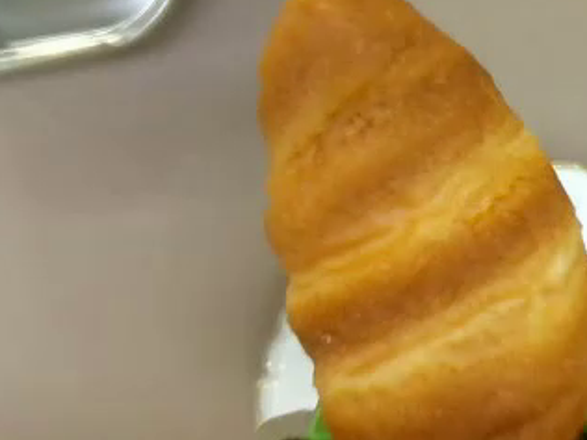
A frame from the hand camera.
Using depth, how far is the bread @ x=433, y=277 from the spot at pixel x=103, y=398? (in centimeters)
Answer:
~24 cm
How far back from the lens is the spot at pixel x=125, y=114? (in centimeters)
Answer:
~28 cm
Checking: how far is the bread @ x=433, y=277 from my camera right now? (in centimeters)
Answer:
~10 cm
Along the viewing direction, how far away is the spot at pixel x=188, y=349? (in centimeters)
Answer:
~29 cm
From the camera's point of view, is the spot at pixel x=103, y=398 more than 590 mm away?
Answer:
no
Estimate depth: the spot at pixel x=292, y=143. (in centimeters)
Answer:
~11 cm
